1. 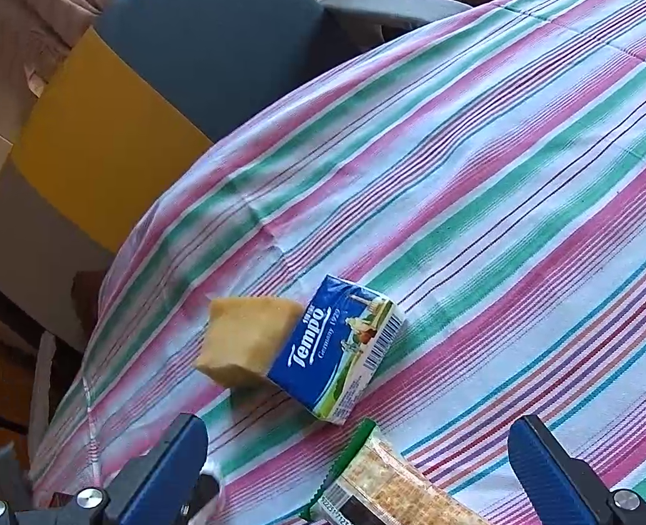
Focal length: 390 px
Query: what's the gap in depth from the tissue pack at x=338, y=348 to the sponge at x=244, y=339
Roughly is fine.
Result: 4 cm
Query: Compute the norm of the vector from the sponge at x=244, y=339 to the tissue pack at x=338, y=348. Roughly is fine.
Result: 7 cm
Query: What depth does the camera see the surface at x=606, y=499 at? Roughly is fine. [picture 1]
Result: 5 cm
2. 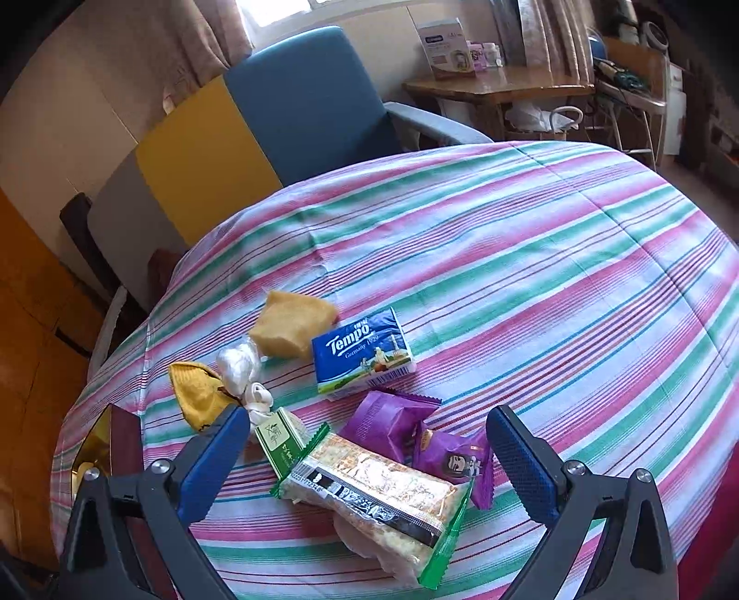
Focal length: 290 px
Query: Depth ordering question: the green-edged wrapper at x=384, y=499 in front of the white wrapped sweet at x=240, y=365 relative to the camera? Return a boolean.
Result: true
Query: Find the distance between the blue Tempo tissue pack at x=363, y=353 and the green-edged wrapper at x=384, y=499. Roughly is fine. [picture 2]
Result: 11 cm
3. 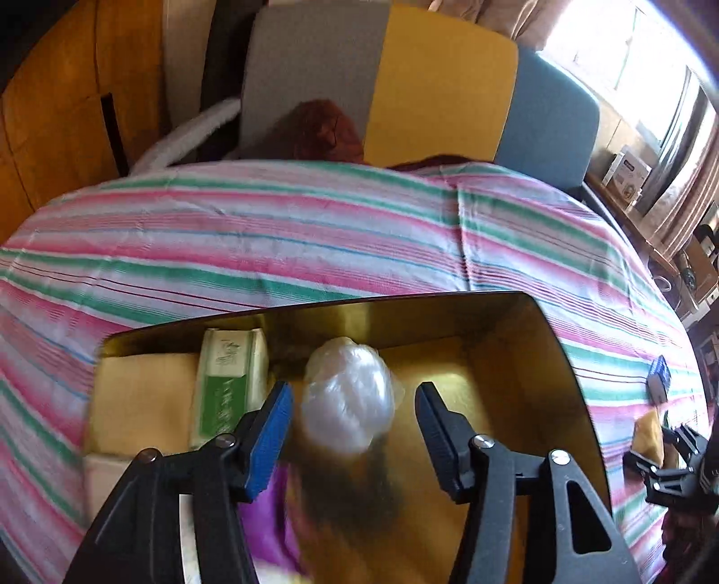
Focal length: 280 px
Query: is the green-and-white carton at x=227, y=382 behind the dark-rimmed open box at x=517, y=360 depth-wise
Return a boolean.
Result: false
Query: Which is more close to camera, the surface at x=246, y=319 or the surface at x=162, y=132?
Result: the surface at x=246, y=319
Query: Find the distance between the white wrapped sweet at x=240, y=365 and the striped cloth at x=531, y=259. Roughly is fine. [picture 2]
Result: 28 cm
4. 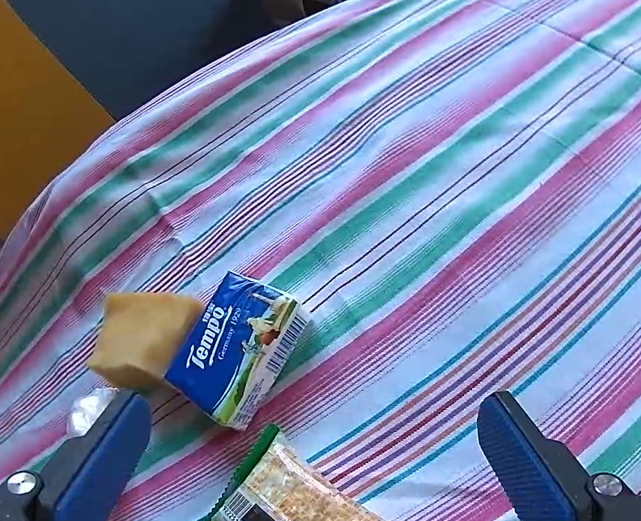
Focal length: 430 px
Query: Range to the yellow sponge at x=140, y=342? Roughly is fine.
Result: 23 cm
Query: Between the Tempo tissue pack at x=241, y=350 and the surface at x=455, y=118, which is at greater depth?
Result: the surface at x=455, y=118
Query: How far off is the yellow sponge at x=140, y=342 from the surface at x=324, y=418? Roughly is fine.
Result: 12 cm
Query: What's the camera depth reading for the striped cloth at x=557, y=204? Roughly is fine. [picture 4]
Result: 20 cm
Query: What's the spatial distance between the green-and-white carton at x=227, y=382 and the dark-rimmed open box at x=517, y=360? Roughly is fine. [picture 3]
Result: 19 cm
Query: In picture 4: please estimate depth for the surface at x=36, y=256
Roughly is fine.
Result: 34 cm
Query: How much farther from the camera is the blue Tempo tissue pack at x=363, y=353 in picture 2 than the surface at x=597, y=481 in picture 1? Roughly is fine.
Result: 15 cm
